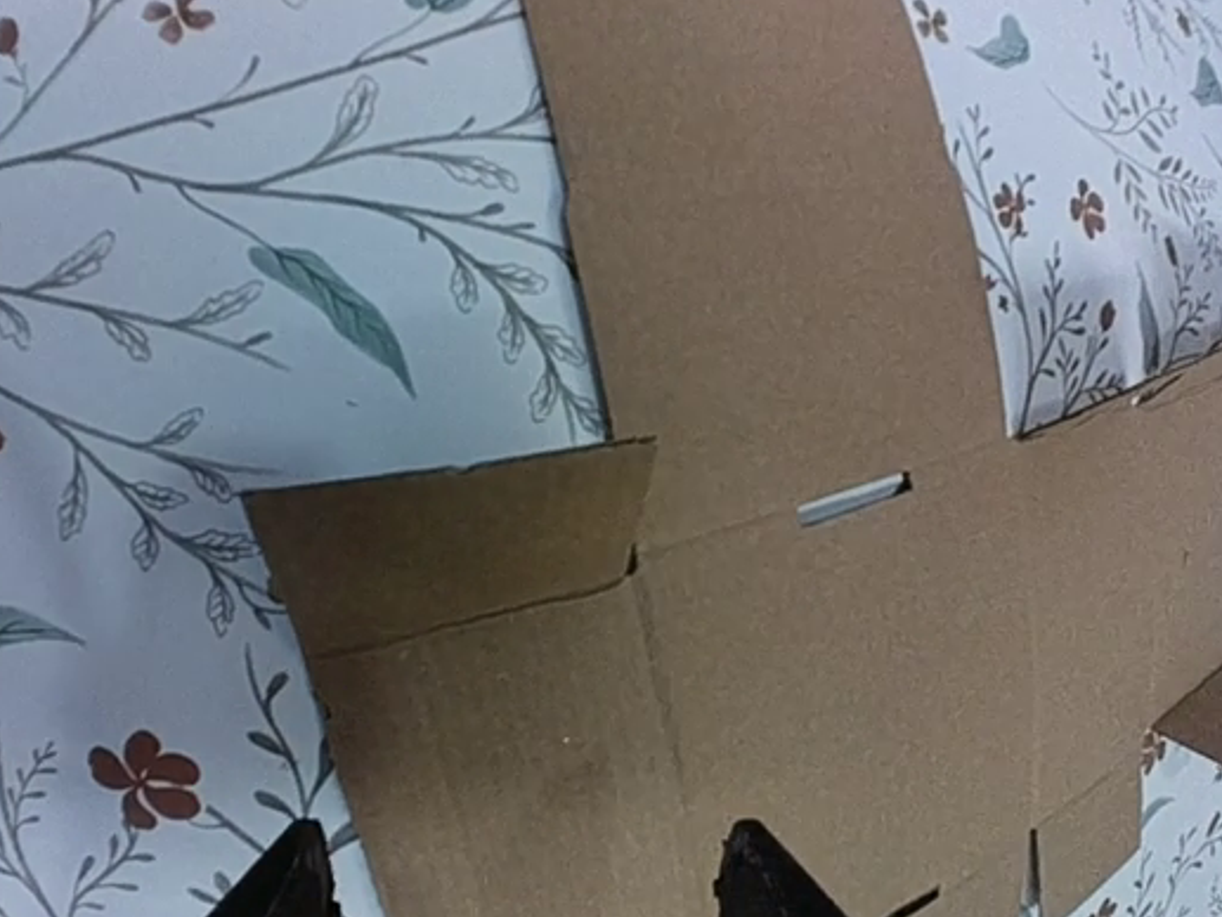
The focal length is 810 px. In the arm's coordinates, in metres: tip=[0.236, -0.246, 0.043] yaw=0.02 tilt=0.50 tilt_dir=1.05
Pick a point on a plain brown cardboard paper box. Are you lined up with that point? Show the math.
Plain brown cardboard paper box: pixel (587, 658)
Where the gripper would land: (462, 752)
Gap right in the image ≈ 0.022 m
Gap up in the image ≈ 0.016 m
Image right, in the arm's axes = (cos(yaw), sin(yaw)) = (cos(0.02), sin(0.02)) = (1.000, 0.020)
Image up, in the arm's axes = (-sin(yaw), cos(yaw)) = (-0.020, 1.000)
Move = gap right × image right + gap up × image up = 0.022 × (1.000, 0.020) + 0.016 × (-0.020, 1.000) = (0.022, 0.016) m
New position = tip + move = (0.236, -0.246) + (0.022, 0.016) = (0.258, -0.230) m
Distance to move = √(0.022² + 0.016²) = 0.027 m
Lined up (within 0.02 m)? 0.027 ≥ 0.02, so no
